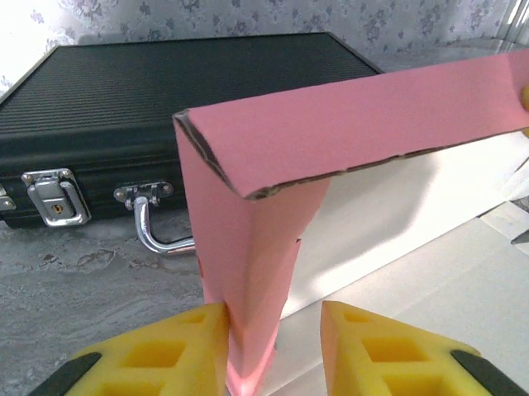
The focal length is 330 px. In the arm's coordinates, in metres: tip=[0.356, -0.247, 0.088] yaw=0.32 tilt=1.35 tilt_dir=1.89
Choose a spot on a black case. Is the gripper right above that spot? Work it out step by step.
Black case: pixel (165, 82)
Going straight down, the gripper lands at: (273, 320)
Gap right in the picture ≈ -0.082 m
Gap up in the picture ≈ 0.196 m
Picture right, in the arm's axes = (cos(yaw), sin(yaw)) = (cos(0.32), sin(0.32)) = (0.949, 0.315)
Picture up, in the arm's axes = (-sin(yaw), cos(yaw)) = (-0.315, 0.949)
Move = gap right × picture right + gap up × picture up = -0.082 × (0.949, 0.315) + 0.196 × (-0.315, 0.949) = (-0.140, 0.160) m
Goal = tip + move = (0.356, -0.247) + (-0.140, 0.160) = (0.216, -0.087) m
Distance to move = √((-0.140)² + 0.160²) = 0.213 m
Lined up (within 0.02 m)? 0.213 ≥ 0.02, so no
